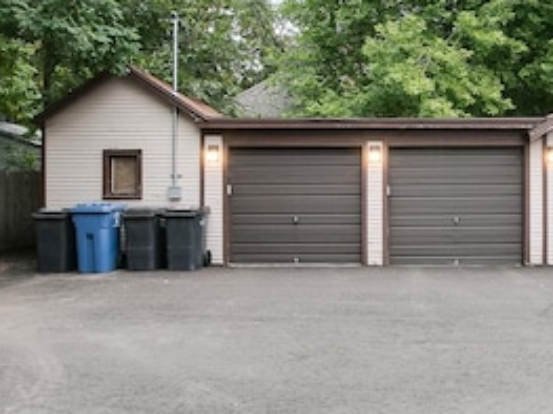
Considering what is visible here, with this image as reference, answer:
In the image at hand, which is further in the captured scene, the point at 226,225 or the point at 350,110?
the point at 350,110

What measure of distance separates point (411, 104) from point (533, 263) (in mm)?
4966

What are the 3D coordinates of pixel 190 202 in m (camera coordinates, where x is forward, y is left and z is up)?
(13.47, 1.51, 0.09)

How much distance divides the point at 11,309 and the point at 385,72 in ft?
30.1

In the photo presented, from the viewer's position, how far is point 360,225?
12888mm

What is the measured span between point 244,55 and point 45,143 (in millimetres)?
10621

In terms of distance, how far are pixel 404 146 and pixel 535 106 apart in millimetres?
6791

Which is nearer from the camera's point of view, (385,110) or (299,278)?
(299,278)

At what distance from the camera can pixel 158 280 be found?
11.3m

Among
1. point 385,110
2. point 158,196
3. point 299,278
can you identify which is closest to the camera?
point 299,278

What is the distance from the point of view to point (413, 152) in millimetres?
12684

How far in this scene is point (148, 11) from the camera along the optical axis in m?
18.8

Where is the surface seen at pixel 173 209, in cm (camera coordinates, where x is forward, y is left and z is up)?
(1292, 174, -2)

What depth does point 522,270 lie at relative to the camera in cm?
1163

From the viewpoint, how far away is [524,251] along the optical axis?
1225cm

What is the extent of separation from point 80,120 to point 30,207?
11.6 ft

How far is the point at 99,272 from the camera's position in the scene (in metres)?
12.5

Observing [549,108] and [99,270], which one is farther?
[549,108]

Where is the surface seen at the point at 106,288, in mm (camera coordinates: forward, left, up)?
(10516, 2315, -1140)

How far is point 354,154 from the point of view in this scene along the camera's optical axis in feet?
42.3

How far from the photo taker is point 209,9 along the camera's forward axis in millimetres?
21347

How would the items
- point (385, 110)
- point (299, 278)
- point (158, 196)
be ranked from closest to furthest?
point (299, 278) → point (158, 196) → point (385, 110)

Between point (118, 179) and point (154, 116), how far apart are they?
54.3 inches
